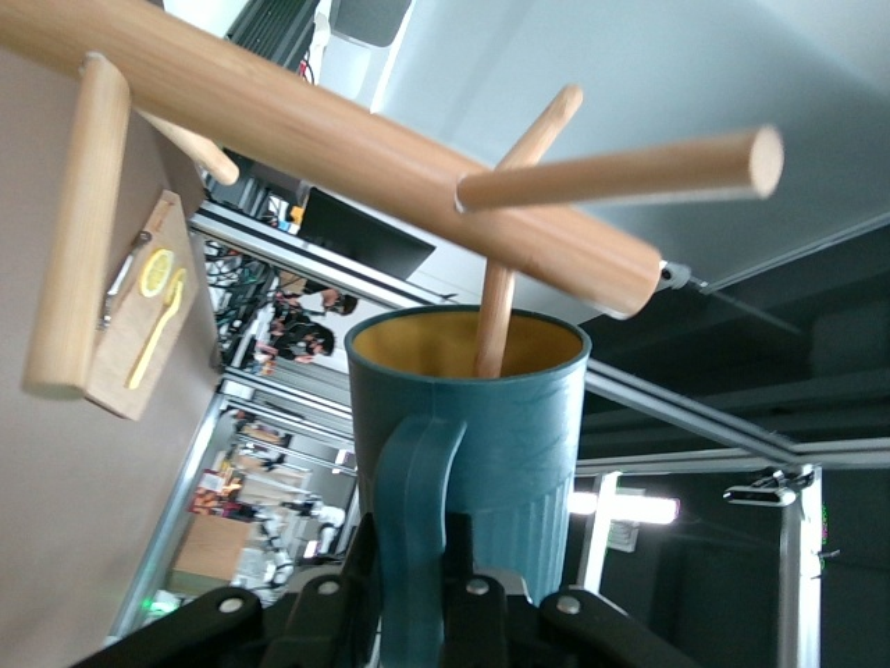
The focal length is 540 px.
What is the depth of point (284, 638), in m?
0.093
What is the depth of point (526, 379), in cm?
14.0
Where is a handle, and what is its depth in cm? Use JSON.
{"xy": [422, 446], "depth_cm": 13.2}
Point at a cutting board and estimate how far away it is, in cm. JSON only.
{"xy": [134, 312], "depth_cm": 61.2}
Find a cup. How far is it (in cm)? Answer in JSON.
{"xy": [449, 441], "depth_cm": 13.4}
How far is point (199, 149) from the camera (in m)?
0.191
